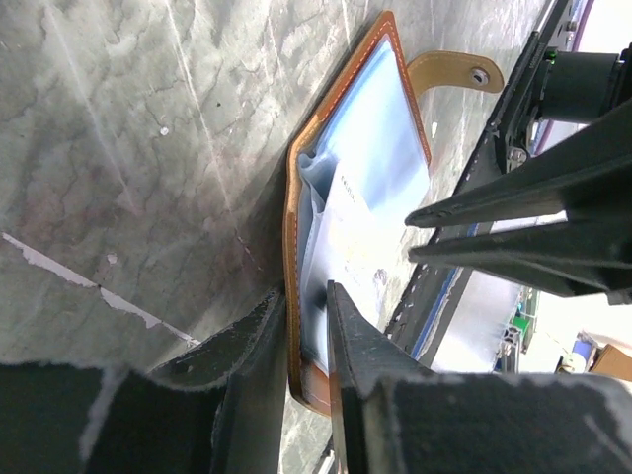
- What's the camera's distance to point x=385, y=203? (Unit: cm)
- 20.6 centimetres
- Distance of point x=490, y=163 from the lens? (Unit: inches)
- 14.5 inches
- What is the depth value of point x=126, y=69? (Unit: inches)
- 4.1 inches
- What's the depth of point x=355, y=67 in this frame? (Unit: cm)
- 16.4 centimetres
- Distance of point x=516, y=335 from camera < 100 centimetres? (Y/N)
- Y
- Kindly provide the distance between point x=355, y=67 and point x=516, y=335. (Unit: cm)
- 71.5 centimetres
